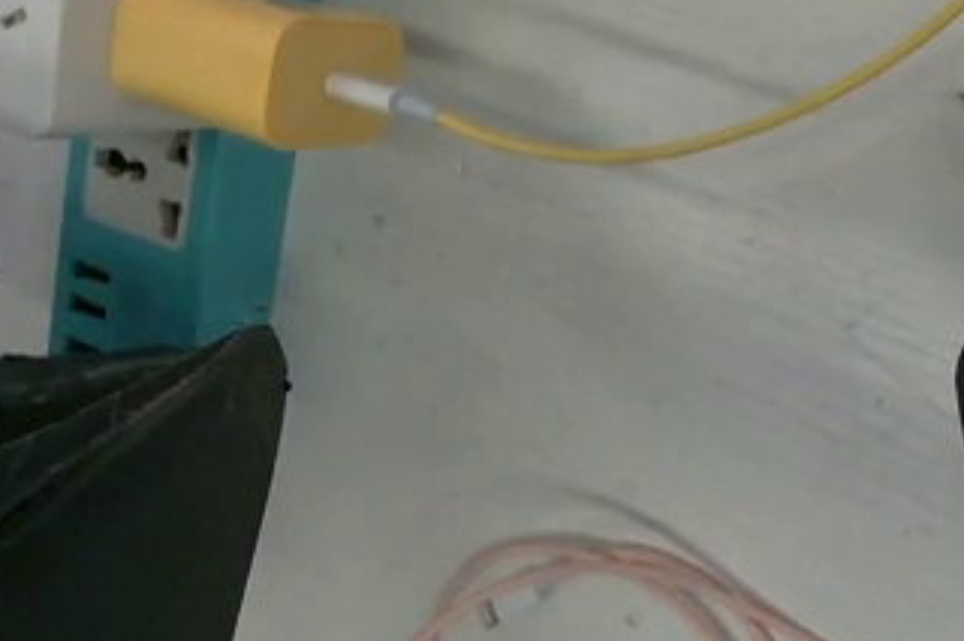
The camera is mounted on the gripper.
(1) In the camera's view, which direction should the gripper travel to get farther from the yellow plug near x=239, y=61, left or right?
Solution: right
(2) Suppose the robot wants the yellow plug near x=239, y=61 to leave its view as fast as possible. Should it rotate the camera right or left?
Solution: right
